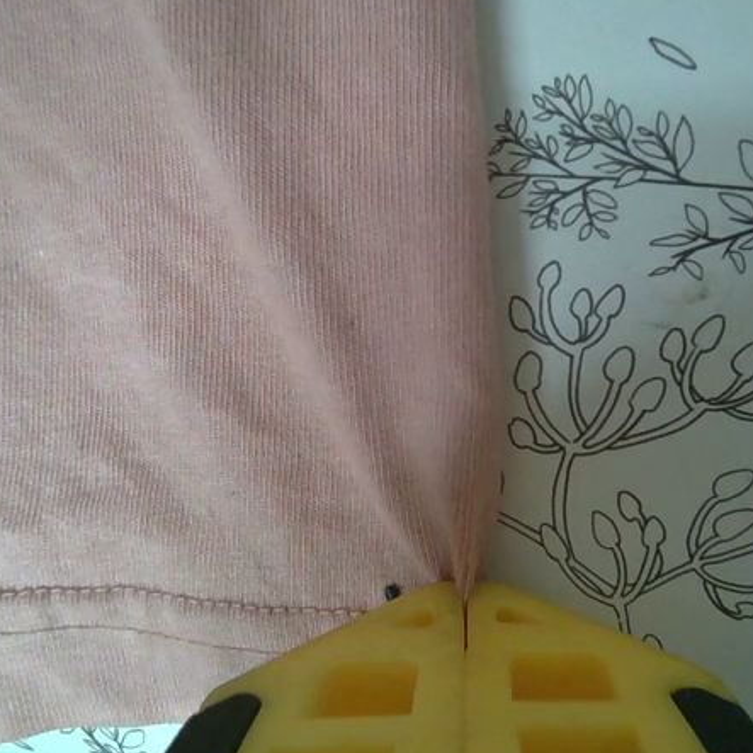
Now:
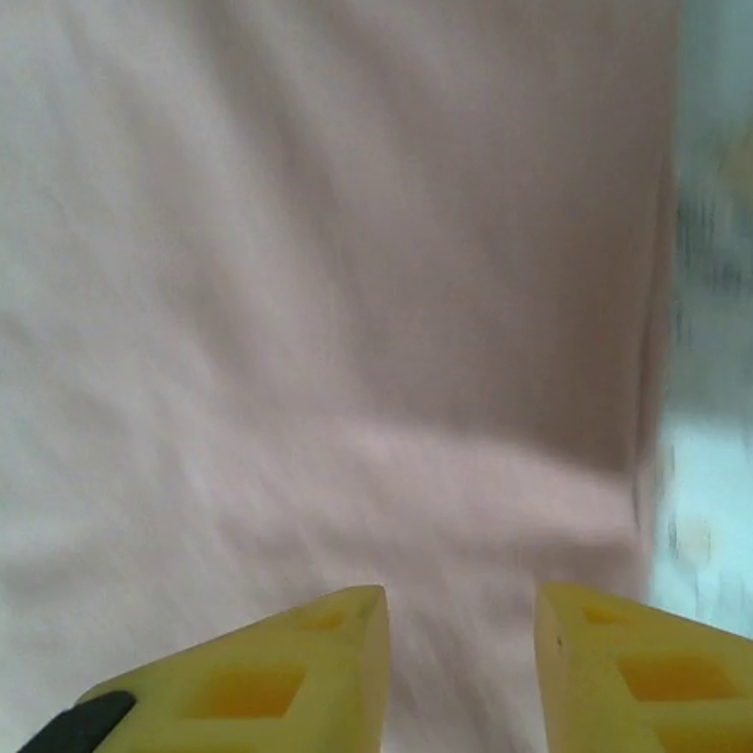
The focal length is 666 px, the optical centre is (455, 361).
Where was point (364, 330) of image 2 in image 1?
out of view
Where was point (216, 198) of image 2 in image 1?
out of view
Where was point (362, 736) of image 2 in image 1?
on the gripper
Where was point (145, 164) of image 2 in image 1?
out of view
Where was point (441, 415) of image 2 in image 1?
out of view
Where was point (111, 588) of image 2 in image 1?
out of view
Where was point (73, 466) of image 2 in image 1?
out of view
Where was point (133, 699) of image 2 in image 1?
on the gripper
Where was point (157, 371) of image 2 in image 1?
out of view
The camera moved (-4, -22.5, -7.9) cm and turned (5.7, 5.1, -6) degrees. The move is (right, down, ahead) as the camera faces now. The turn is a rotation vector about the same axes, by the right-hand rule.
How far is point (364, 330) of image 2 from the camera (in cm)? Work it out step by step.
Match in image 1: out of view, so can't triangulate
Estimated depth ≈ 14.0 cm
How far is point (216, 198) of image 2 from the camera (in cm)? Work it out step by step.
Match in image 1: out of view, so can't triangulate
Estimated depth ≈ 14.1 cm
